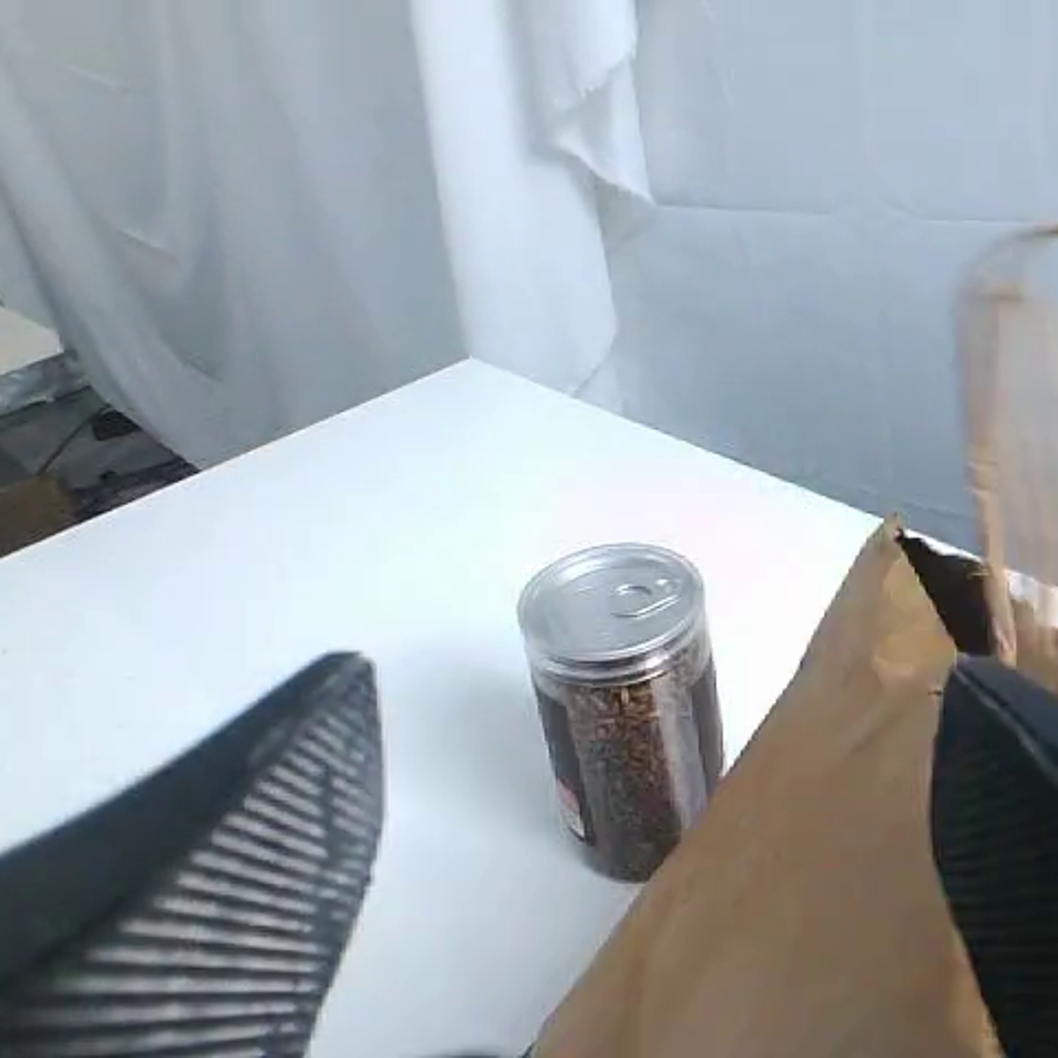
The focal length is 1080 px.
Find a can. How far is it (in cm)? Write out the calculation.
Location: (627, 706)
Edges: (542, 729), (717, 694)
Size in pixels = sqrt((717 - 542)^2 + (729 - 694)^2) = 178 px
Real size: about 7.0 cm
Distance = focal length * real size / size in pixels = 1080 * 7.0 / 178 = 42.5 cm
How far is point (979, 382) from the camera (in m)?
0.824
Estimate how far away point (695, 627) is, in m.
0.404
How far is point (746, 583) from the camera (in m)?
0.643
